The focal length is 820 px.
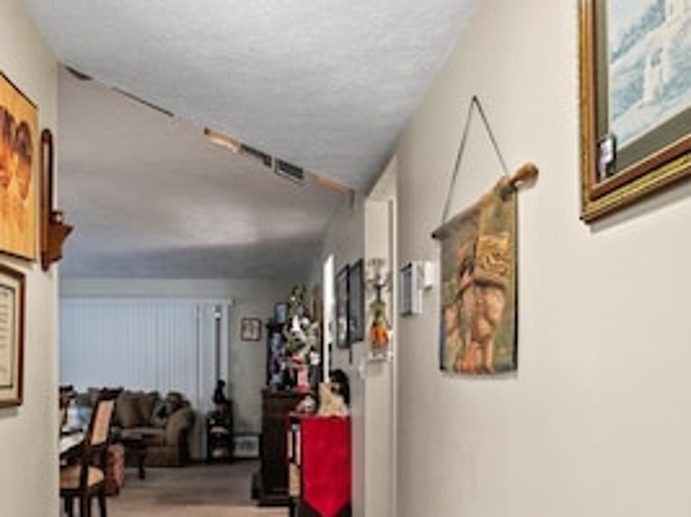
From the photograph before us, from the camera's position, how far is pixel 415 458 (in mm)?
2956

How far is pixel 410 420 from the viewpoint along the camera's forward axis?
3.11 meters

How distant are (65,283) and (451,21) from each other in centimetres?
853

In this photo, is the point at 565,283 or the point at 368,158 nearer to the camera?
the point at 565,283

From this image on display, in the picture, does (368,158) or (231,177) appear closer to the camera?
(368,158)

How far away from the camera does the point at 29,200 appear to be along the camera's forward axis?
217cm

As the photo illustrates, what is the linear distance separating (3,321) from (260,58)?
3.74ft

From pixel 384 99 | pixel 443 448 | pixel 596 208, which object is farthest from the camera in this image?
pixel 384 99

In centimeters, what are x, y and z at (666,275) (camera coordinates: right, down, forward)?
(45, 3, 121)

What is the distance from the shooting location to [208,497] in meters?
6.99

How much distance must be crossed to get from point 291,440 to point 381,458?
4.87 ft

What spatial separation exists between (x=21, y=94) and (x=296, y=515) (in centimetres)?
364

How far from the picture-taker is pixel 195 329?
404 inches

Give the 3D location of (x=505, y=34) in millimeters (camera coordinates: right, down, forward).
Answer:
(353, -493, 1996)

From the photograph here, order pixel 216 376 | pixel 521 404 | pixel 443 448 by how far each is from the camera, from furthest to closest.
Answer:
pixel 216 376, pixel 443 448, pixel 521 404

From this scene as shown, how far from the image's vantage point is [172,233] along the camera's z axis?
23.4 ft

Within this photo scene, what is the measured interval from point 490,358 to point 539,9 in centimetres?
76

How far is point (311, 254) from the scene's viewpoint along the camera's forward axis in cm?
823

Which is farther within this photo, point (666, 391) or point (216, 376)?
point (216, 376)

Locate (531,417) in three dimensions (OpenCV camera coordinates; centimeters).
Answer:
(38, 34, 172)

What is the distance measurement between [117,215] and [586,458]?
5398 mm

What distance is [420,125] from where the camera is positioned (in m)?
2.98

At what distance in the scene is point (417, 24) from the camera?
7.69 ft
